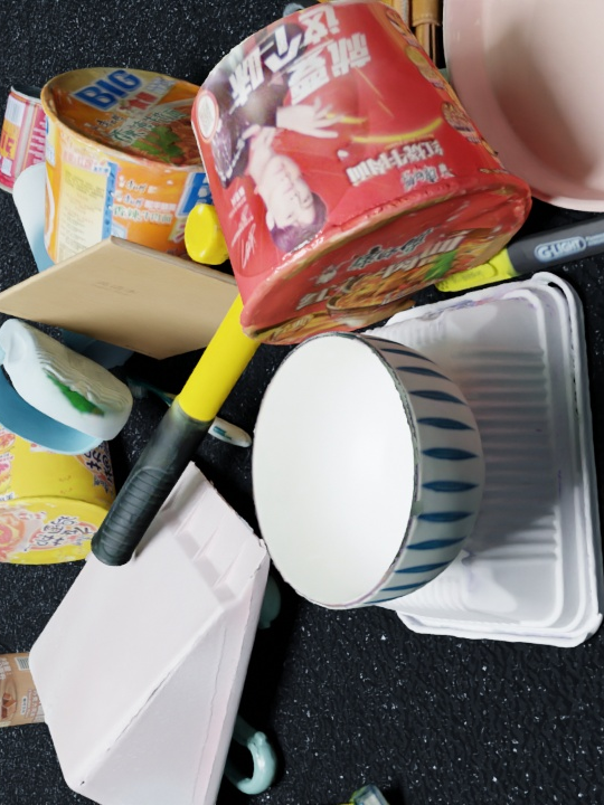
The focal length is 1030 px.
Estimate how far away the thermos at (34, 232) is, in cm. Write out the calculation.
Edge pixels: (18, 175), (107, 368)
Physical size across the view ≈ 18.6 cm
Size in the image = √((107 - 18)² + (368 - 175)²) = 213 px
Depth = focal length · physical size / size in the image = 1030 · 18.6 / 213 = 89.9 cm
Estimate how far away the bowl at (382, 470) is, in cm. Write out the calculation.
Edge pixels: (348, 332), (348, 609)
Physical size across the view ≈ 12.0 cm
Size in the image = 609 - 332 = 277 px
Depth = focal length · physical size / size in the image = 1030 · 12.0 / 277 = 44.6 cm
